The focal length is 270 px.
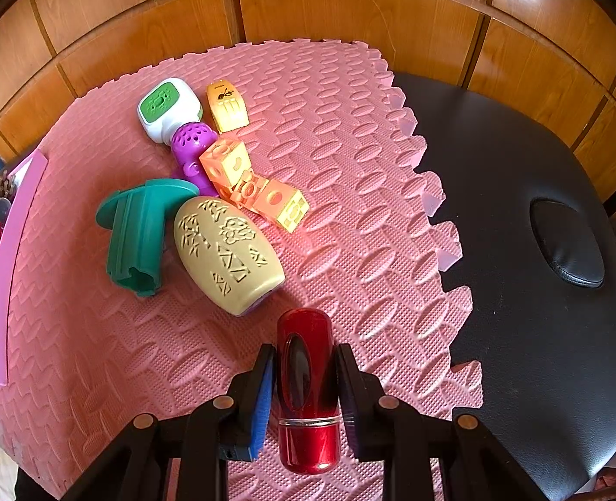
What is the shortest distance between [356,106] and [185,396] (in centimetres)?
26.4

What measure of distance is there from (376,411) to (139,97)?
1.339 feet

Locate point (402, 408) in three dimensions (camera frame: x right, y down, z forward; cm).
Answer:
(3.0, 4.8, 6.8)

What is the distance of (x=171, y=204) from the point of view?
147 millimetres

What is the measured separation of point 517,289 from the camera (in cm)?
15.6

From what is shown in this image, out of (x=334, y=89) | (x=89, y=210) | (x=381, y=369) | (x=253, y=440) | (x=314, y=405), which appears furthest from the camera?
(x=334, y=89)

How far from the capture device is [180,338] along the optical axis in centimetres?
12.7

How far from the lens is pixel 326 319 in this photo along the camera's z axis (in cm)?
11.3

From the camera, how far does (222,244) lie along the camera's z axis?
0.399ft

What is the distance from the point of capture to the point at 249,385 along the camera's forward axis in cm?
8.2

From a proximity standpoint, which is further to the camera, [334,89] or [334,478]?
[334,89]

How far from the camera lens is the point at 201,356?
0.12 m

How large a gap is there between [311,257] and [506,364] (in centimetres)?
14.7

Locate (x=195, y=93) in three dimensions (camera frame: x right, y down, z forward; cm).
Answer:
(-12.6, -18.5, 24.9)

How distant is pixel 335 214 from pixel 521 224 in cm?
18.5

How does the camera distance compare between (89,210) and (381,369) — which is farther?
(89,210)

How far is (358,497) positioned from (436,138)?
0.28 metres

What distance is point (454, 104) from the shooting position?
27.2 cm

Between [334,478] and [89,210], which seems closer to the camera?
[334,478]

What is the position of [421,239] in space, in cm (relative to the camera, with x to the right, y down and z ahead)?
(7.1, -0.8, 15.6)

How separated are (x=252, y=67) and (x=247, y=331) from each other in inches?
12.24

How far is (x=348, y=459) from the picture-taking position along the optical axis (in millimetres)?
97

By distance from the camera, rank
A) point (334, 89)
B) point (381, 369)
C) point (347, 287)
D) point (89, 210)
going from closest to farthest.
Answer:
point (381, 369) → point (347, 287) → point (89, 210) → point (334, 89)
